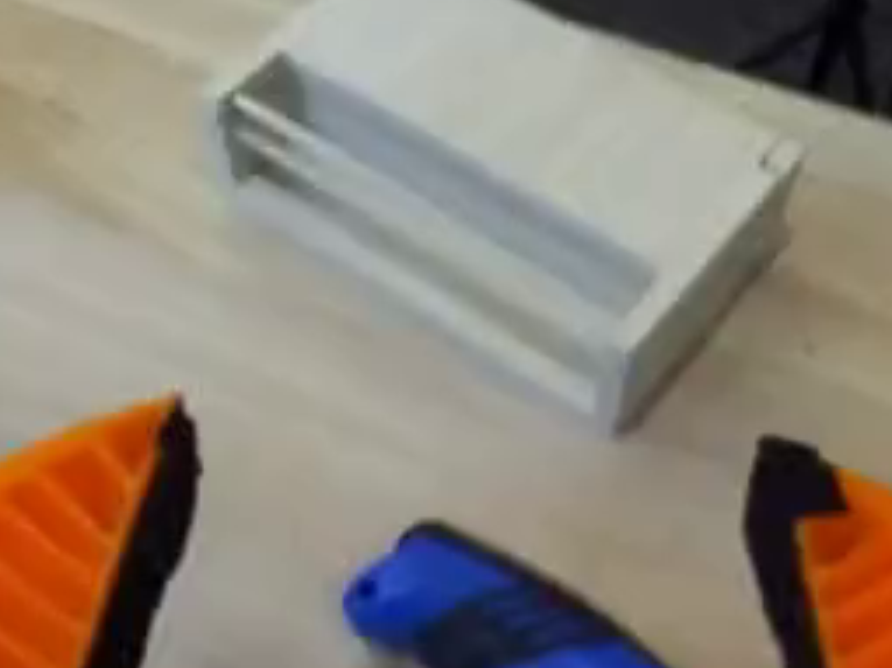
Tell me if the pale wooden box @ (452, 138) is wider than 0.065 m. Yes.
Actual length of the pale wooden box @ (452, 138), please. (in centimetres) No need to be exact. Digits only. 19
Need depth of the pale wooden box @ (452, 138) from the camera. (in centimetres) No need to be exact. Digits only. 44
